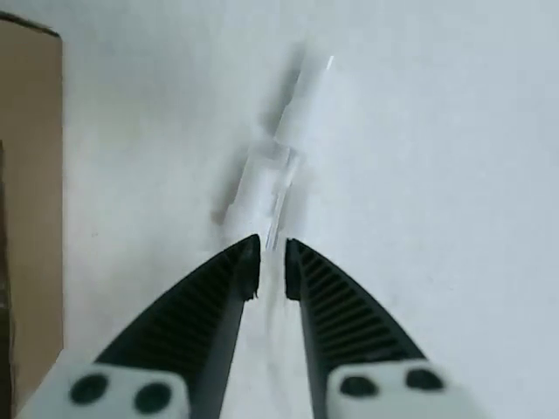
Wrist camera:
what is distance of the surface at (83, 246) to the camera
Use centimetres. Number only.
=> 19.9
Please give distance of the surface at (512, 242) from the surface at (424, 64). Use centimetres. Number only.
=> 10.9
Depth estimate for the surface at (106, 137), please. Use centimetres. Number only.
=> 19.3
Distance of the surface at (69, 199) from the lens? Use centimetres. Number only.
=> 19.5
Could you work out the distance between the surface at (134, 204) and the surface at (143, 228)? Use centimetres. Number only.
=> 1.3
distance from camera to the surface at (512, 242)? Use centimetres. Number only.
=> 22.0
